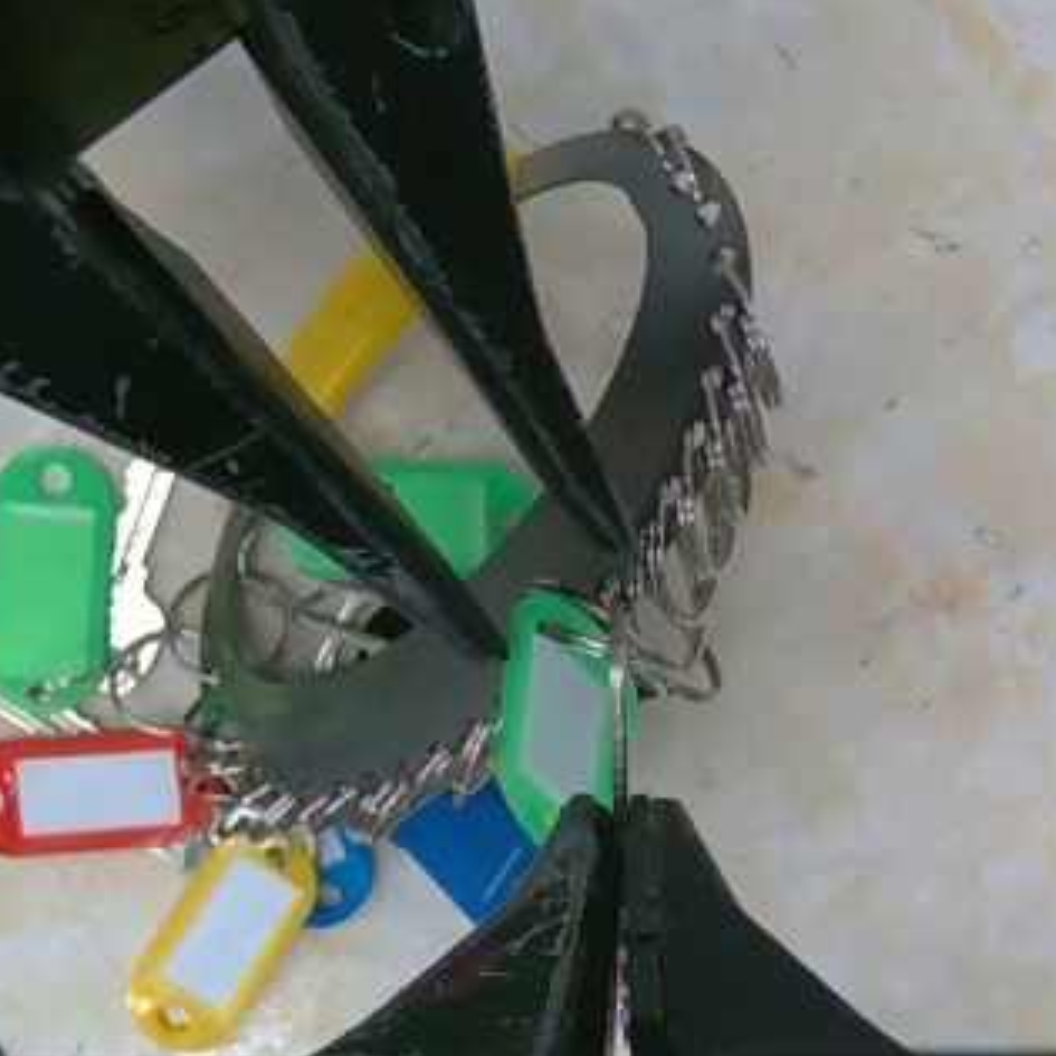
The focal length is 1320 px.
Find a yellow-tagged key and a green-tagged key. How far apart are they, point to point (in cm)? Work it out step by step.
Yellow-tagged key: at (239, 916), depth ≈ 25.4 cm
Green-tagged key: at (51, 497), depth ≈ 23.9 cm
Offset across the image ≈ 8.5 cm
Depth offset = 25.4 - 23.9 = 1.5 cm
Distance = √(offset across the image² + depth offset²) = √(8.5² + 1.5²) = 8.6 cm
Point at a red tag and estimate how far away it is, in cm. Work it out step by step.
Pixel: (82, 792)
Edges: (77, 734), (84, 848)
Apparent size = √((84 - 77)² + (848 - 734)²) = 114 px
Actual size ≈ 2.2 cm
Distance = focal length × actual size / apparent size = 1320 × 2.2 / 114 = 25.5 cm
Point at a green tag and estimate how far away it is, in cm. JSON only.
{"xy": [460, 501], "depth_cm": 24.9}
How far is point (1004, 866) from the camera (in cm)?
28.4
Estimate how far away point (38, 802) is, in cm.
24.6
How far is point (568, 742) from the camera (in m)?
0.169
